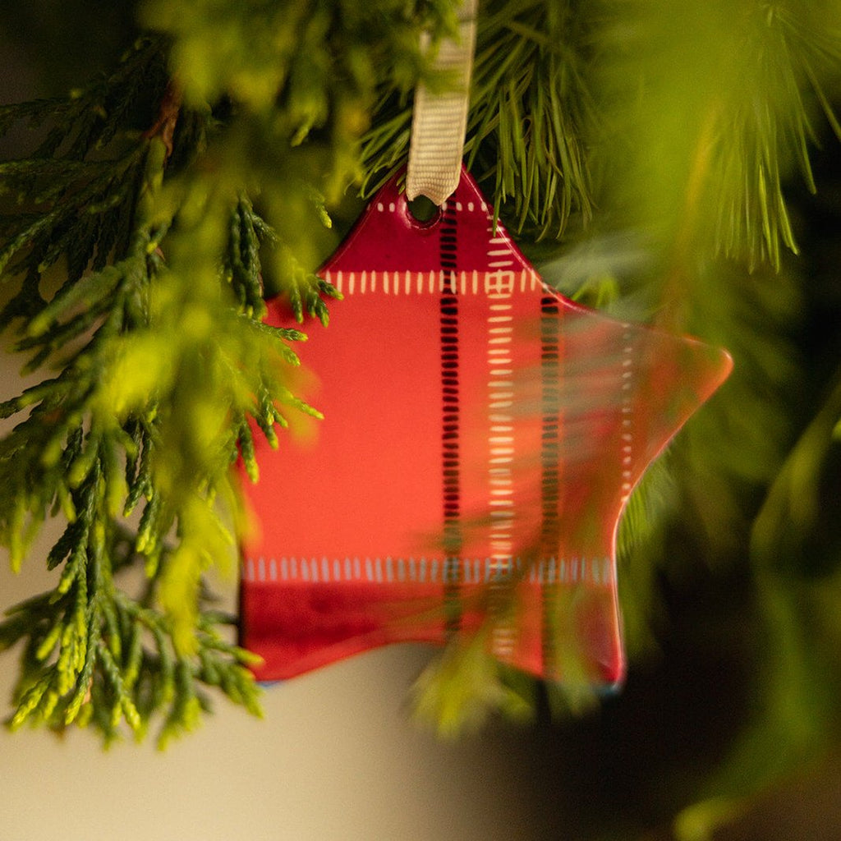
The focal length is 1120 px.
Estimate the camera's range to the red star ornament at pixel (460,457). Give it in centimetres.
Looks like 17.3cm.
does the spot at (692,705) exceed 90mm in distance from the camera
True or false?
true
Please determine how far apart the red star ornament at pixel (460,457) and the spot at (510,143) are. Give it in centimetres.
Roughly 4.8cm.
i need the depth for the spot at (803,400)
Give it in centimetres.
It's about 17.5cm away.
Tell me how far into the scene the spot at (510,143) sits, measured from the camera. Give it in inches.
The camera is 6.2in from the spot at (510,143).
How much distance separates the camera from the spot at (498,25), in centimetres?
It's about 15.1cm away.
